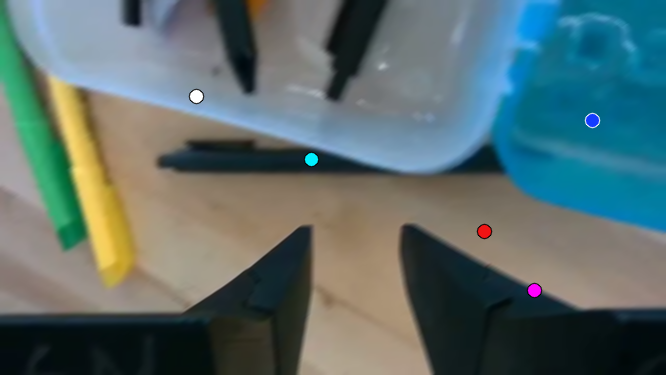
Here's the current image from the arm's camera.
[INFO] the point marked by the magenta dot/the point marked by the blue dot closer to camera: the point marked by the magenta dot
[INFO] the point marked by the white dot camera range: 5.0 inches
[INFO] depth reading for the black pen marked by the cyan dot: 4.9 inches
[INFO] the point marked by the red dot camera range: 5.0 inches
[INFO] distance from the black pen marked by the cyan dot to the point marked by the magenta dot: 3.2 inches
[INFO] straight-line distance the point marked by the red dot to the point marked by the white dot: 4.7 inches
